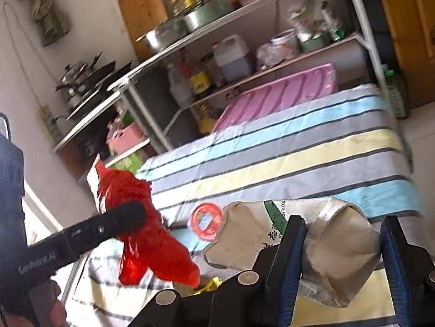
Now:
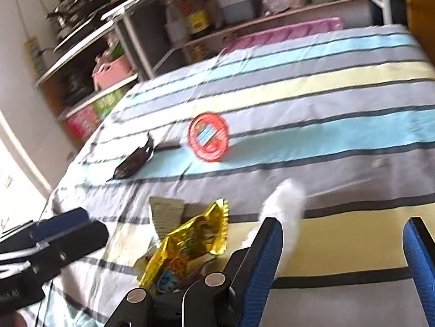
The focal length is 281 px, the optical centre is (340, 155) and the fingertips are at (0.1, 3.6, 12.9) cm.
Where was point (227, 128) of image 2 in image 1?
[221, 213]
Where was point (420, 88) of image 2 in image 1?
[375, 160]
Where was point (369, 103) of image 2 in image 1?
[331, 182]
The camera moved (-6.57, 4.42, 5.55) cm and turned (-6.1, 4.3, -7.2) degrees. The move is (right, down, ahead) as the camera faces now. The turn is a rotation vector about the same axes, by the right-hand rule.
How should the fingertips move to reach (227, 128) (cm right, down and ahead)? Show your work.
Same point in image 1: (221, 213)
Lens distortion: too large to triangulate
Estimated depth ~ 26.3 cm
Right of the camera ~ -11.2 cm
Down from the camera ~ -2.6 cm
Offset = (right, down, depth) - fingertips = (-11.2, -2.6, 26.3) - (0.1, 3.6, 12.9) = (-11.3, -6.2, 13.4) cm
Would closing now pinch that exact spot? no
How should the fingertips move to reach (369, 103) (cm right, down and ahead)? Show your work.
Same point in image 1: (331, 182)
Lens distortion: small
With the camera's turn undone = (331, 182) rotated by (6.1, -4.3, 7.2) degrees = (308, 149)
Parallax in x = 308 - 369 = -61 px
Pixels from centre = 308 - 340 = -32 px
Depth = (focal length * move right - pixels from centre * move ahead) / parallax = (281 * (-6.57) - (-32) * 5.55) / (-61) = (-1846.17 - (-177.6)) / (-61) = -1668.57 / (-61) = 27.4 cm
Right of the camera = (x - centre x) * depth / focal length = (369 - 340) * 27.4 / 281 = 2.8 cm
Down from the camera = (y - centre y) * depth / focal length = (103 - 155) * 27.4 / 281 = -5.1 cm
Offset = (right, down, depth) - fingertips = (2.8, -5.1, 27.4) - (0.1, 3.6, 12.9) = (2.7, -8.7, 14.5) cm
Would closing now pinch that exact spot? no
